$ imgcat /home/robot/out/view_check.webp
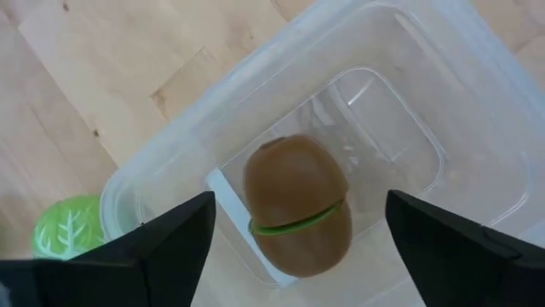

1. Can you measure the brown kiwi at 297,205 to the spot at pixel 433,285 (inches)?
2.1in
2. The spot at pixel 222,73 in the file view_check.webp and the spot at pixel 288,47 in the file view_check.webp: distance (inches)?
2.6in
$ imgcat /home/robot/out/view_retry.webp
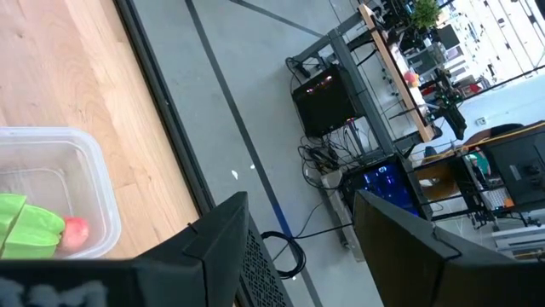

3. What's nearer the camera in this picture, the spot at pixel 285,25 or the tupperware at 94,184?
the tupperware at 94,184
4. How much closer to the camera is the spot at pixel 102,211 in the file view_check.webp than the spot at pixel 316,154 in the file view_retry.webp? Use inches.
89.2in
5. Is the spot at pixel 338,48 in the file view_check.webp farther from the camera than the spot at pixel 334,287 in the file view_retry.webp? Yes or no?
no
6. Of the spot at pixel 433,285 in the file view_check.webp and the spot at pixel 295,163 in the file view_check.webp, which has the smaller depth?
the spot at pixel 433,285 in the file view_check.webp
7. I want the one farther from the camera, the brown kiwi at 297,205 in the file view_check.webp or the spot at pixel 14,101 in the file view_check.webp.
the spot at pixel 14,101 in the file view_check.webp
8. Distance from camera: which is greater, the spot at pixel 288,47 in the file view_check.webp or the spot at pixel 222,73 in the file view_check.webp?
the spot at pixel 222,73 in the file view_check.webp
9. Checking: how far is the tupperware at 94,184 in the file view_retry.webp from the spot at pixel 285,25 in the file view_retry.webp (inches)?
121.3in
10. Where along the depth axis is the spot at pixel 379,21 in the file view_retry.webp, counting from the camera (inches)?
86.6in
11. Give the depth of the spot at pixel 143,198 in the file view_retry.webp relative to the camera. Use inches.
13.0in
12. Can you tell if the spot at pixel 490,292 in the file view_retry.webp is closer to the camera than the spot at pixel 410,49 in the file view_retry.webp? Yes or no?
yes
